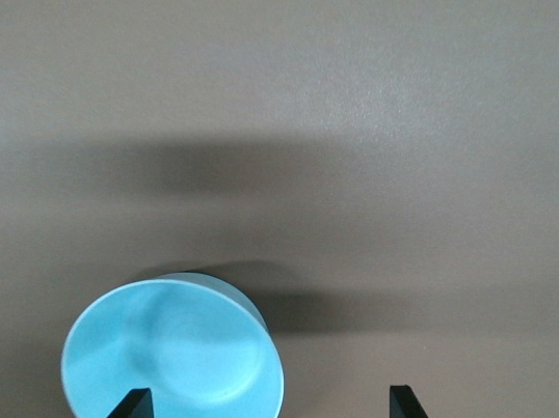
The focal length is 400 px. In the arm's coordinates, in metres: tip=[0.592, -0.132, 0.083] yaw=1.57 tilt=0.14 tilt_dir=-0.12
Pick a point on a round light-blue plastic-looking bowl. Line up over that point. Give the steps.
Round light-blue plastic-looking bowl: at (184, 336)
Spot straight below the gripper: (282, 309)
Gap right in the image ≈ -0.062 m
Gap up in the image ≈ -0.018 m
Image right, in the arm's axes = (cos(yaw), sin(yaw)) = (cos(1.57), sin(1.57)) = (0.001, 1.000)
Image up, in the arm's axes = (-sin(yaw), cos(yaw)) = (-1.000, 0.001)
Move = gap right · image right + gap up · image up = -0.062 · (0.001, 1.000) + (-0.018) · (-1.000, 0.001) = (0.018, -0.062) m
Target = tip + move = (0.592, -0.132) + (0.018, -0.062) = (0.610, -0.194) m
Distance to move = √(0.018² + (-0.062)²) = 0.065 m
Lined up to begin with (within 0.02 m)? 0.065 ≥ 0.02, so no
